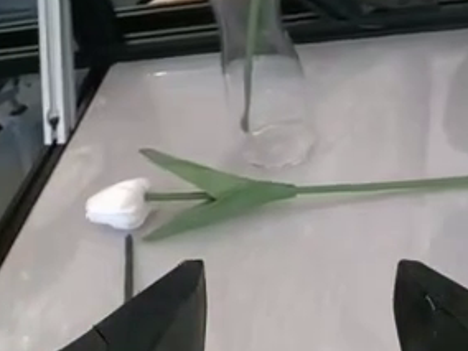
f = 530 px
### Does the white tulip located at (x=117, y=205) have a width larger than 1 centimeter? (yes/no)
yes

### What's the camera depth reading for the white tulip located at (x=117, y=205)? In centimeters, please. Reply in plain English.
The distance from the camera to the white tulip located at (x=117, y=205) comes out to 32.8 centimeters.

